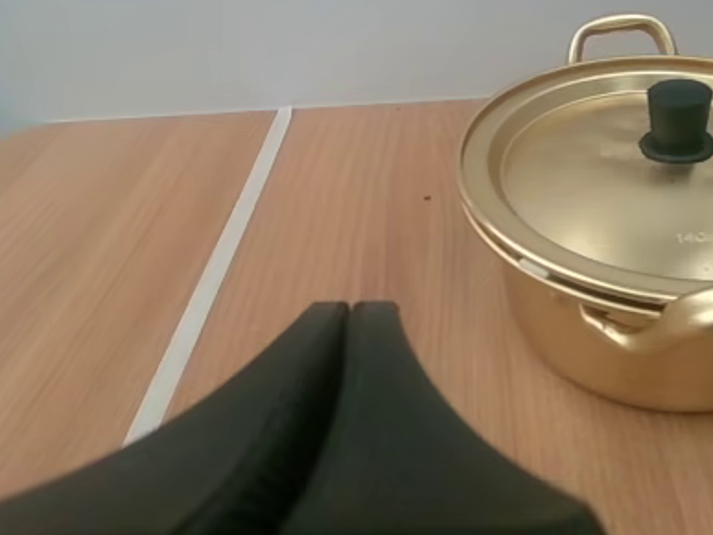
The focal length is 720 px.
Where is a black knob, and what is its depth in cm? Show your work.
Pixel: (680, 118)
Edges: (677, 78), (677, 163)
Apparent span = 163 - 78 = 85 px
Actual span ~ 3.1 cm
Distance from the camera = focal length * actual span / apparent span = 720 * 3.1 / 85 = 26.3 cm
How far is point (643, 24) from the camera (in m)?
0.35
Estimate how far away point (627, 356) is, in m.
0.24
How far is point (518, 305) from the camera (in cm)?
28.3
